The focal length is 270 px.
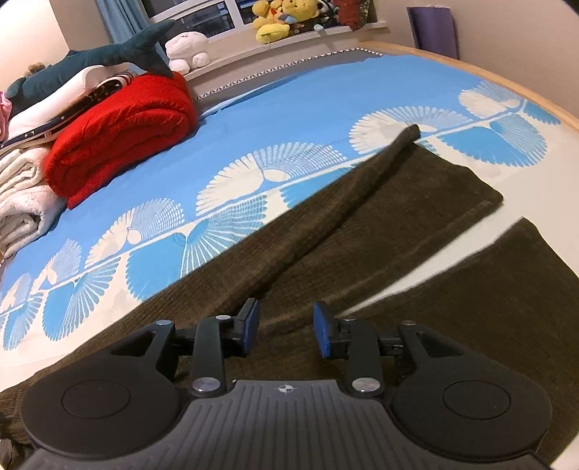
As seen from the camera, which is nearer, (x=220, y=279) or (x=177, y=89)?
(x=220, y=279)

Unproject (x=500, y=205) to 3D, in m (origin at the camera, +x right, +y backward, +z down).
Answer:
(0.286, -0.282, -0.052)

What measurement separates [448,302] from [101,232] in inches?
27.36

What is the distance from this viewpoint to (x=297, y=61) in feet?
3.503

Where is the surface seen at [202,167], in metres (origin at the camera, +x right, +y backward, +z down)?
(-0.197, -0.576, -0.174)

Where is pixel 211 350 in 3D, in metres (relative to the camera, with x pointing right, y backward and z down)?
(-0.023, -0.073, 0.031)

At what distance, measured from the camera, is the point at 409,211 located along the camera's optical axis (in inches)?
12.38

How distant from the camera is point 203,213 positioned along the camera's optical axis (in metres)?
0.454

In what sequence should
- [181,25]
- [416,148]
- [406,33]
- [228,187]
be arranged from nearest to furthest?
[416,148] < [228,187] < [406,33] < [181,25]

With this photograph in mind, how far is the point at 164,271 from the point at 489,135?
0.623m

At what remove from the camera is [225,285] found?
0.311 metres

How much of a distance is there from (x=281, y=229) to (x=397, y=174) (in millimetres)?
189

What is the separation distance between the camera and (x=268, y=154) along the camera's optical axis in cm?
52.4

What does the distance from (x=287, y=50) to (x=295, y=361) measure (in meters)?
1.293

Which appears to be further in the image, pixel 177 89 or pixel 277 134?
pixel 177 89

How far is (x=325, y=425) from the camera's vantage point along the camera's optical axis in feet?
0.147

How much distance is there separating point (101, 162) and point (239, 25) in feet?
5.183

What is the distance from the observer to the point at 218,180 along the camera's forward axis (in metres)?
0.514

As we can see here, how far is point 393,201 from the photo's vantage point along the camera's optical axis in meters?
0.333

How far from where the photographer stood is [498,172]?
12.58 inches

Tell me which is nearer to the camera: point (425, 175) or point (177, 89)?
point (425, 175)

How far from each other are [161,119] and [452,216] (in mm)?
773

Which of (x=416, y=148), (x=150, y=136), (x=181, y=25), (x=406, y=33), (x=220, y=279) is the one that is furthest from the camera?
(x=181, y=25)
